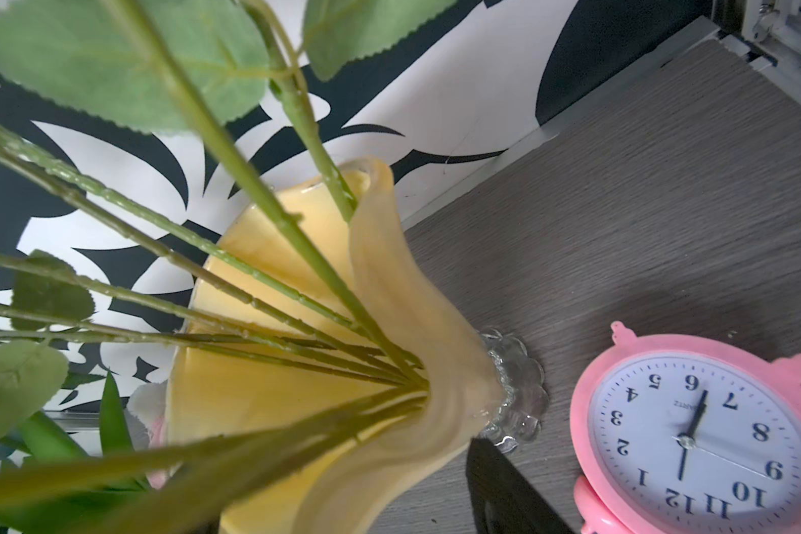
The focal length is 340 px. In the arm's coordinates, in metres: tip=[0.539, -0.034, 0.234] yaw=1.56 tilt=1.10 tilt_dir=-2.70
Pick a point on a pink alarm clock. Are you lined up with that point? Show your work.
Pink alarm clock: at (717, 456)
Where the gripper would land if lowered vertically: (558, 450)
Error right in the image ≈ 0.080 m
Error up in the image ≈ -0.001 m
Image right, in the arm's axes = (cos(yaw), sin(yaw)) = (cos(1.56), sin(1.56)) = (0.011, 1.000)
Image up, in the arm's axes = (-sin(yaw), cos(yaw)) = (-1.000, 0.011)
Move = error right * image right + error up * image up = 0.080 * (0.011, 1.000) + (-0.001) * (-1.000, 0.011) = (0.002, 0.080) m
Goal = tip + move = (0.539, -0.034) + (0.002, 0.080) = (0.541, 0.046) m
Length of the move = sqrt(0.002^2 + 0.080^2) = 0.080 m
Lined up (within 0.02 m)? 0.080 >= 0.02, so no
